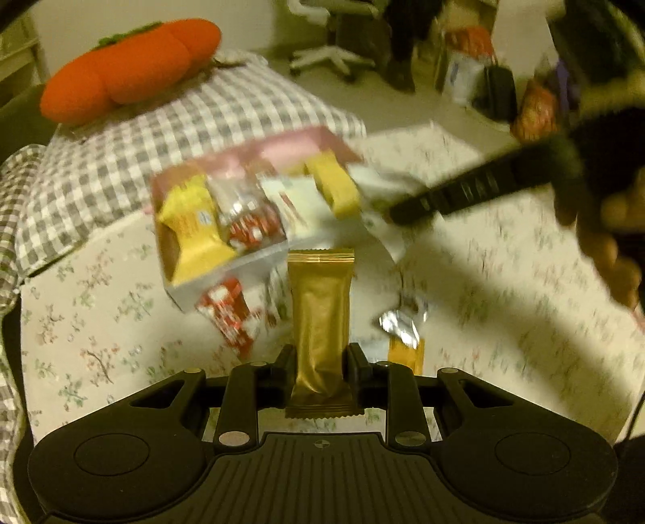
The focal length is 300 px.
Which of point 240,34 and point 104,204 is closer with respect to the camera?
point 104,204

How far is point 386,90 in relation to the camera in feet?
4.718

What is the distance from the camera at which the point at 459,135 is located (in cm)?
120.8

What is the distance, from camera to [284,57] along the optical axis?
175.4 cm

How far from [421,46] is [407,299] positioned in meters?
1.976

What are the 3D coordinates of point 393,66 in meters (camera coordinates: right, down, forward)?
(0.408, -1.236, 1.403)

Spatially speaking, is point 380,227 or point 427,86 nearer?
point 380,227

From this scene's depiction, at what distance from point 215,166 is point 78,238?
225 mm

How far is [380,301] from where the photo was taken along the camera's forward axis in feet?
0.962

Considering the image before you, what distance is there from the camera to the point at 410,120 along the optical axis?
48.79 inches

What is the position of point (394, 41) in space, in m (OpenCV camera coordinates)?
(0.395, -1.327, 1.267)

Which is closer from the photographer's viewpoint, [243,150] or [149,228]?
[149,228]

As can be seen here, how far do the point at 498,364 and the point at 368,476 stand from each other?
0.268m

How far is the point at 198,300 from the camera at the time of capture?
0.889 ft

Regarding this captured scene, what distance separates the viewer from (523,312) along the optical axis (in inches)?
11.42

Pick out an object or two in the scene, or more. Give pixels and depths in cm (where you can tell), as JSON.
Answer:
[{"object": "silver wrapper", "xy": [403, 323], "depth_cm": 25.2}, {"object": "pink-walled snack box", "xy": [315, 139], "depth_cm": 42.1}, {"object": "orange packet", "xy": [407, 355], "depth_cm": 24.5}, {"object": "gold-wrapped snack bar", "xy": [321, 319]}]

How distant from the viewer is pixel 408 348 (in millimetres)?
247

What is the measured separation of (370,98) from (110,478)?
5.454ft
